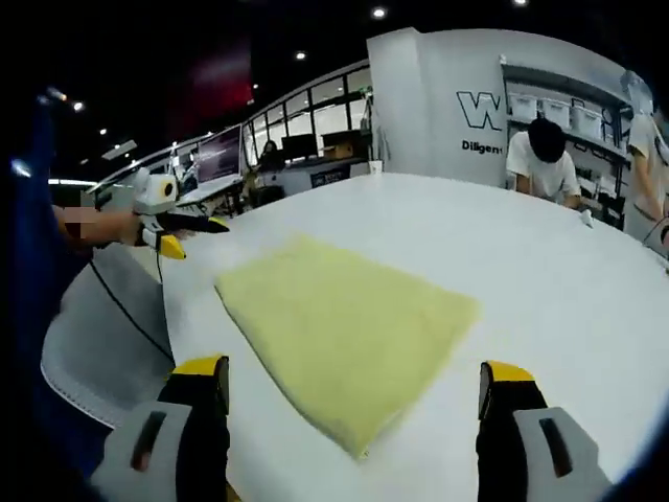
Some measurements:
<question>How much farther than the spot at pixel (208, 275) is the spot at pixel (470, 111) from the camera, in m? Reply in plain English.</question>
<answer>Close to 1.455 metres.</answer>
<question>What's the front-to-back distance from the spot at pixel (435, 415) to the spot at pixel (214, 266), relative to the camera, in m? Reply in plain English.</question>
<answer>The gap is 0.278 metres.</answer>
<question>how about the spot at pixel (232, 258), is it farther than 0.6 metres from the camera</question>
<answer>No</answer>
<question>Next: the spot at pixel (262, 346) or the spot at pixel (353, 257), which is closer to the camera? Reply in plain English.</question>
<answer>The spot at pixel (262, 346), it seems.</answer>
<question>Estimate how far the spot at pixel (214, 266) lies from the spot at pixel (353, 257) in the physical scene. I need it in m. Reply in plain English.</question>
<answer>Roughly 0.300 metres in a straight line.</answer>
